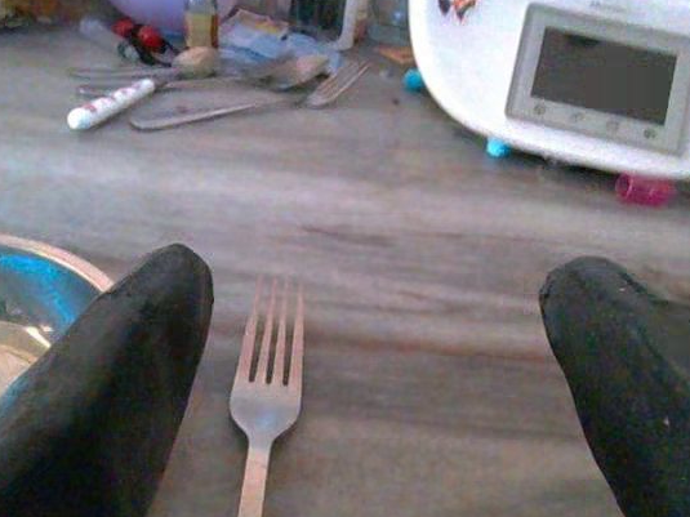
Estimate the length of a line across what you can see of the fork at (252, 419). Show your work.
Actual span ≈ 1.9 cm
Edge pixels: (231, 415), (290, 428)
Span in the image = sqrt((290 - 231)^2 + (428 - 415)^2) = 60 px
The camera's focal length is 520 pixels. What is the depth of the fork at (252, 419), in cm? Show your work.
Distance = focal length * actual span / span in the image = 520 * 1.9 / 60 = 16.5 cm
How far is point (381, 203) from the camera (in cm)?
29.2
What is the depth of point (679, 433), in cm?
6.2
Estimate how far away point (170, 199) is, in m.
0.262
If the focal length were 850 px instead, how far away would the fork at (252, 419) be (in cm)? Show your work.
Distance = focal length * actual span / span in the image = 850 * 1.9 / 60 = 26.9 cm
